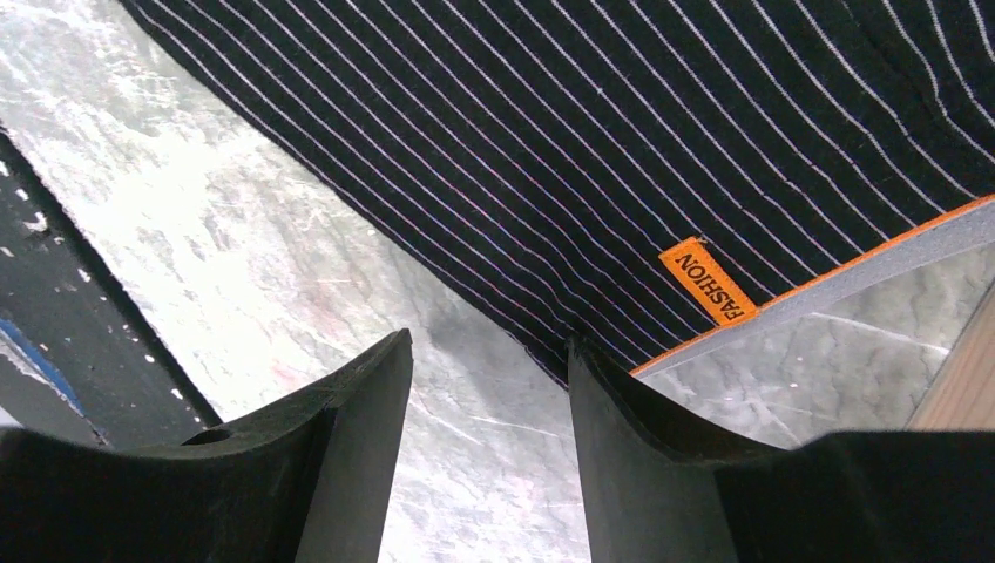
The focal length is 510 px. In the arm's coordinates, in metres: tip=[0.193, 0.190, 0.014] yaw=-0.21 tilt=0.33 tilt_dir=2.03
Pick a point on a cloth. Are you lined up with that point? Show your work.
Cloth: at (550, 135)
Where the gripper would land: (494, 324)
Error right in the image ≈ 0.016 m
Error up in the image ≈ 0.062 m
Image right, in the arm's axes = (cos(yaw), sin(yaw)) = (cos(-0.21), sin(-0.21)) = (0.978, -0.208)
Image up, in the arm's axes = (-sin(yaw), cos(yaw)) = (0.208, 0.978)
Move = error right × image right + error up × image up = 0.016 × (0.978, -0.208) + 0.062 × (0.208, 0.978) = (0.029, 0.057) m
Goal = tip + move = (0.193, 0.190) + (0.029, 0.057) = (0.222, 0.247) m
Length of the move = √(0.029² + 0.057²) = 0.064 m
Lined up (within 0.02 m)? 0.064 ≥ 0.02, so no
